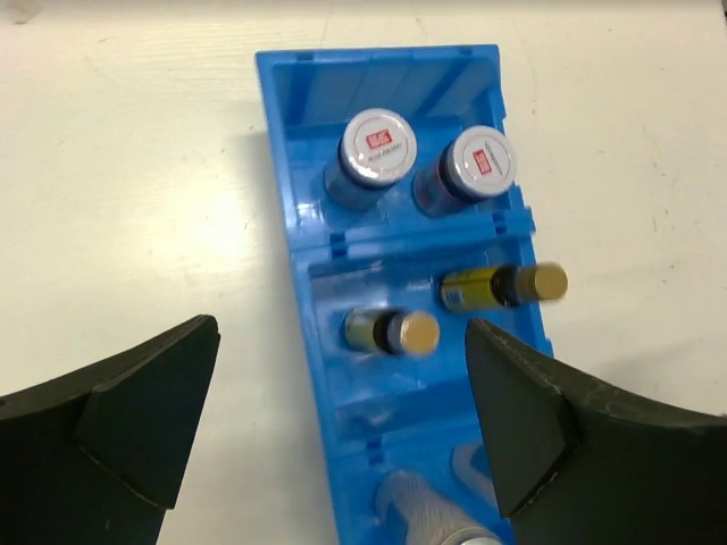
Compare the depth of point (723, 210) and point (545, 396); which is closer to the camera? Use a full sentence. Looking at point (723, 210) and point (545, 396), what sits nearer the lens is point (545, 396).
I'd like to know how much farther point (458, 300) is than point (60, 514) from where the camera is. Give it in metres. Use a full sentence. The difference in camera distance, point (458, 300) minus point (60, 514), is 0.339 m.
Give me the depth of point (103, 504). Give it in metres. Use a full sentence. Looking through the camera, point (103, 504) is about 0.085 m away.
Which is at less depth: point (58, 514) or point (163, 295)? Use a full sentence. In the comparison between point (58, 514) and point (163, 295), the closer to the camera is point (58, 514).
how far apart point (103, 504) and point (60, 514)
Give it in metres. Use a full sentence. A string stretched from point (103, 504) to point (60, 514) would measure 0.011 m.
